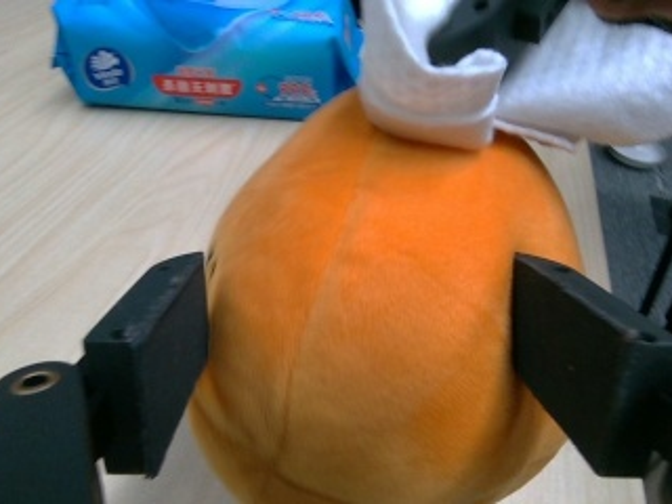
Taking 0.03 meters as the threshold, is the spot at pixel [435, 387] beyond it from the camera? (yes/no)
Yes.
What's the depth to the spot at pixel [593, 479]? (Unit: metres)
Roughly 0.168 meters.
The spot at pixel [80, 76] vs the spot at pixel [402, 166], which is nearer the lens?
The spot at pixel [402, 166].
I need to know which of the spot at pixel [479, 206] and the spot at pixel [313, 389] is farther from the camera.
The spot at pixel [479, 206].
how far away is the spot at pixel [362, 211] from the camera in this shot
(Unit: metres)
Roughly 0.085 meters.
